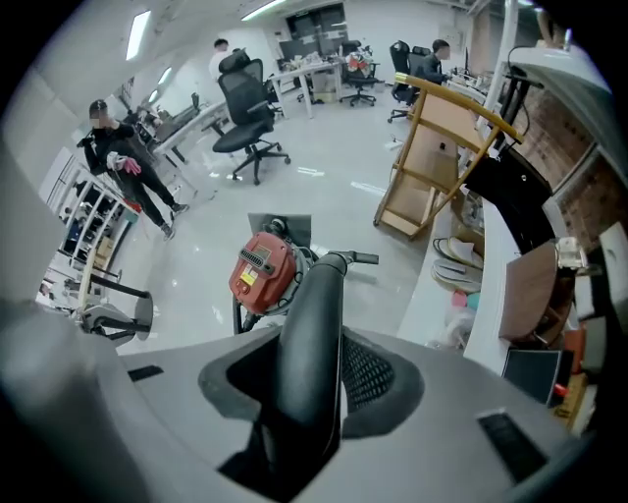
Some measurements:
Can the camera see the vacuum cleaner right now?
Yes.
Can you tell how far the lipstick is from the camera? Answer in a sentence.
I can't tell, because I don't see any lipstick.
